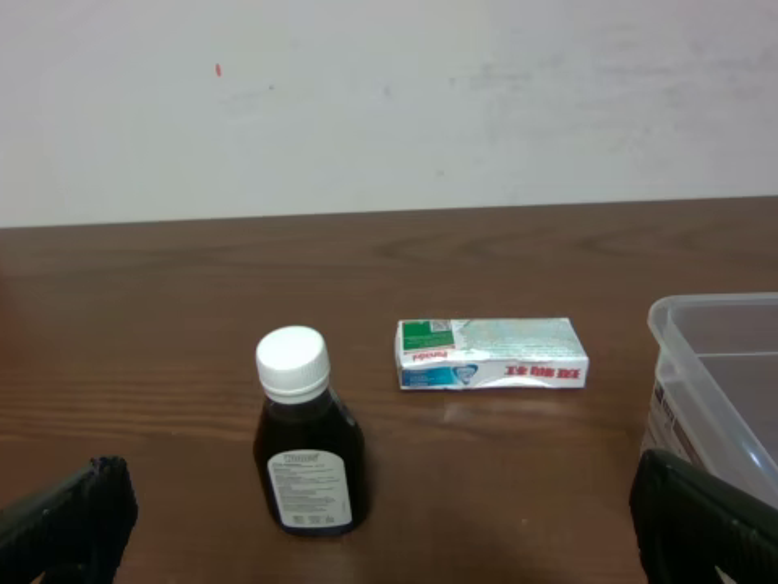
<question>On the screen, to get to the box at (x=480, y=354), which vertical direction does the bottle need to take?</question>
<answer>up</answer>
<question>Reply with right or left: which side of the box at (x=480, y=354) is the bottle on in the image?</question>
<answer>left</answer>
